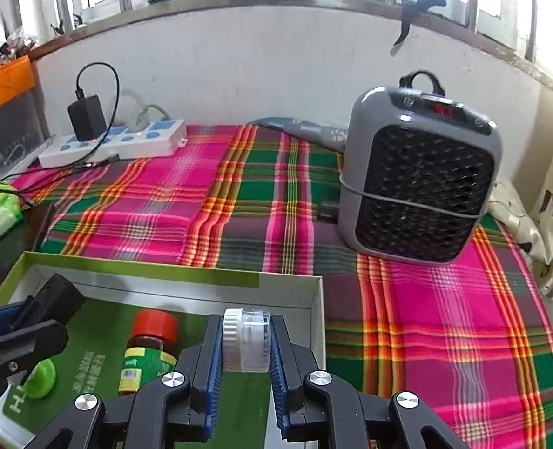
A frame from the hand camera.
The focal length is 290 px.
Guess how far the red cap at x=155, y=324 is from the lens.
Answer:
144 mm.
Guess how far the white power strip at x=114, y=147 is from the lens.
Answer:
345 mm.
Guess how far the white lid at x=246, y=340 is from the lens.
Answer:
101 mm.
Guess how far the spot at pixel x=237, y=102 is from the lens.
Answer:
429 mm.
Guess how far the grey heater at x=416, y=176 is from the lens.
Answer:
171 mm.
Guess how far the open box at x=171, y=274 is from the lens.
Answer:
174 mm.
